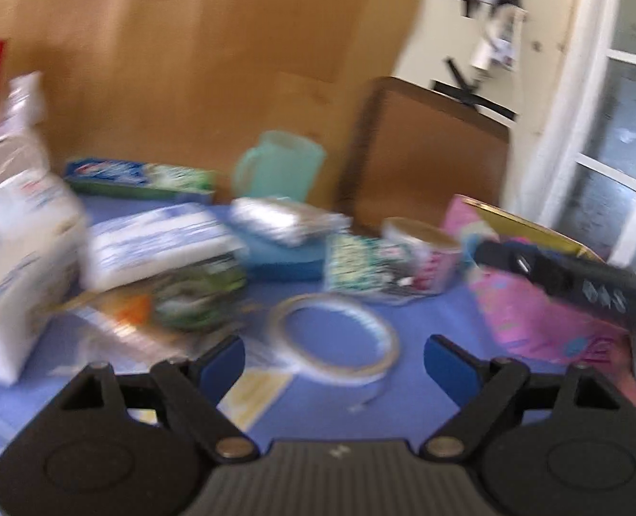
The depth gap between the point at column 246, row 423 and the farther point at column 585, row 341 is 9.8 centimeters.
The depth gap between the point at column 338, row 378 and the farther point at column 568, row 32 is 31.7 centimeters.
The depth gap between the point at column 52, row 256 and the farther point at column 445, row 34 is 29.6 centimeters.
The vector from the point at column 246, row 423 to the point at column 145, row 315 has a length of 7.6 centimeters.
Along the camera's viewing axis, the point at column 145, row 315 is 17.1 centimeters out.
